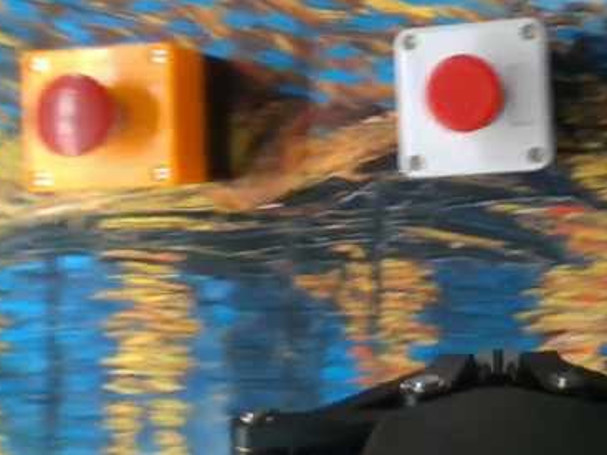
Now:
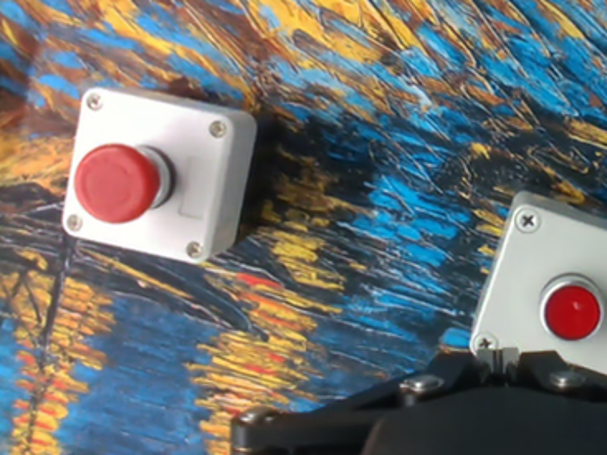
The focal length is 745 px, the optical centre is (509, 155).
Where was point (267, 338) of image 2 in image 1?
[591, 264]
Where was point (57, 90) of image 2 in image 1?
[337, 82]
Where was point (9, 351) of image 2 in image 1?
[341, 350]
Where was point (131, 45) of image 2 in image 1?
[396, 19]
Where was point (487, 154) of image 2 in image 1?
out of view
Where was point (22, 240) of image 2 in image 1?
[335, 235]
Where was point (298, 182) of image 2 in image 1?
[581, 101]
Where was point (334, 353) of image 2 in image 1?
out of view
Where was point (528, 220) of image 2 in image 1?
out of view
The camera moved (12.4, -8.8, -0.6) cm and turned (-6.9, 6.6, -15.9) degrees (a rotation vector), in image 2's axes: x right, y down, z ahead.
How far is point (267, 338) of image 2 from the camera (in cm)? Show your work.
In image 1: (591, 264)
Lens distortion: small
With the camera's turn undone = (591, 264) rotated by (6.9, -6.6, 15.9) degrees = (485, 180)
Parallax in x = 485 - 267 = 218 px
Pixels from centre = 485 - 509 = -24 px
Depth = (focal length * move right - pixels from centre * move ahead) / parallax = (745 * 12.4 - (-24) * (-0.6)) / 218 = (9238 - 14.4) / 218 = 9223.6 / 218 = 42.3 cm
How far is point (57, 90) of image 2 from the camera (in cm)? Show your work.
In image 1: (337, 82)
Lens distortion: small
With the camera's turn undone = (337, 82) rotated by (6.9, -6.6, 15.9) degrees = (281, -73)
Parallax in x = 281 - 57 = 224 px
Pixels from centre = 281 - 509 = -228 px
Depth = (focal length * move right - pixels from centre * move ahead) / parallax = (745 * 12.4 - (-228) * (-0.6)) / 224 = (9238 - 136.8) / 224 = 9101.2 / 224 = 40.6 cm
